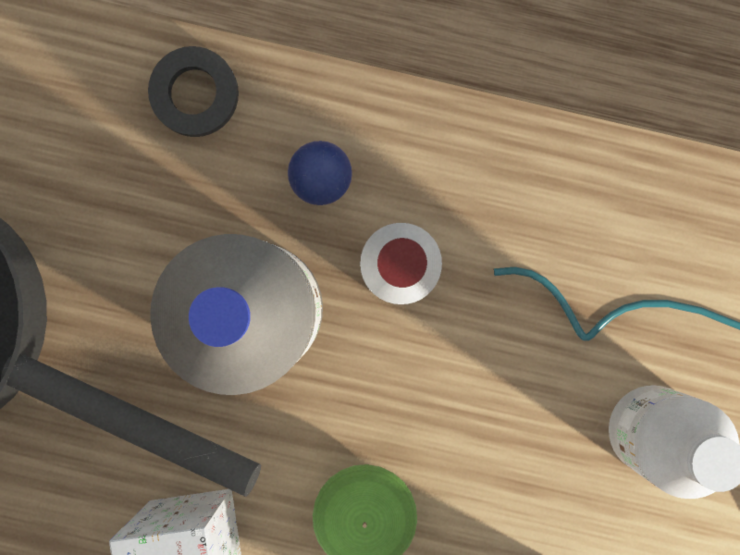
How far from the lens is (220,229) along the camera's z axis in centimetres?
120.4

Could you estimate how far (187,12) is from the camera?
184.9cm

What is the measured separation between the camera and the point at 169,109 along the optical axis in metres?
1.19

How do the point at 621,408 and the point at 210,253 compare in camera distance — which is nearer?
the point at 210,253

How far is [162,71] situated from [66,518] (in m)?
0.31

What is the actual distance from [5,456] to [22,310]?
141 millimetres

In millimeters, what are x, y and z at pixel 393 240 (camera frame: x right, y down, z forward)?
(14, -22, 1068)

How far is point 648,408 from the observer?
109.2cm

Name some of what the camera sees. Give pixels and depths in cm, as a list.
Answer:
- bottle (400, 263): 106.8 cm

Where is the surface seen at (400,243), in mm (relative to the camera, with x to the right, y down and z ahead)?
(18, -20, 1068)

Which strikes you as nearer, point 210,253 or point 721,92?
point 210,253

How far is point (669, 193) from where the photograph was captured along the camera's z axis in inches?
47.42

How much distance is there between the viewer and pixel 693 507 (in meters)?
1.20

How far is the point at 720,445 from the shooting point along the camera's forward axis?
973 millimetres

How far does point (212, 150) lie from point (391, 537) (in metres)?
0.29

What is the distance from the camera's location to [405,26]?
184.9 centimetres

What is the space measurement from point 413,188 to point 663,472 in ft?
0.91

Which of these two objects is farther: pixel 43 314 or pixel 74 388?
pixel 43 314
